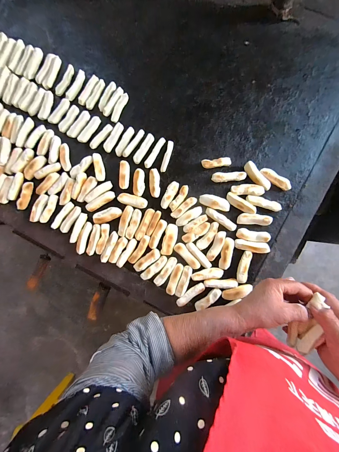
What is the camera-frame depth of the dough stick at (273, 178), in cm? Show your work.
Edges: (260, 170), (291, 188)
Real size across the view ≈ 7.7 cm
Apparent size = √((291 − 260)² + (188 − 170)²) = 36 px
Focal length ≈ 210 px
Distance from the camera = focal length × real size ÷ apparent size = 210 × 7.7 ÷ 36 = 44.9 cm
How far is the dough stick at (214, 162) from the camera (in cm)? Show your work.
Edges: (201, 164), (231, 161)
Real size across the view ≈ 6.6 cm
Apparent size = √((231 − 201)² + (164 − 161)²) = 30 px
Distance from the camera = focal length × real size ÷ apparent size = 210 × 6.6 ÷ 30 = 46.2 cm
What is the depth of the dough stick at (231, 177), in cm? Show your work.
Edges: (211, 177), (246, 176)
Real size across the view ≈ 7.6 cm
Apparent size = √((246 − 211)² + (177 − 176)²) = 35 px
Distance from the camera = focal length × real size ÷ apparent size = 210 × 7.6 ÷ 35 = 45.6 cm
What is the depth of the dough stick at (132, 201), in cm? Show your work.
Edges: (117, 196), (147, 205)
Real size across the view ≈ 6.9 cm
Apparent size = √((147 − 117)² + (205 − 196)²) = 31 px
Distance from the camera = focal length × real size ÷ apparent size = 210 × 6.9 ÷ 31 = 46.7 cm
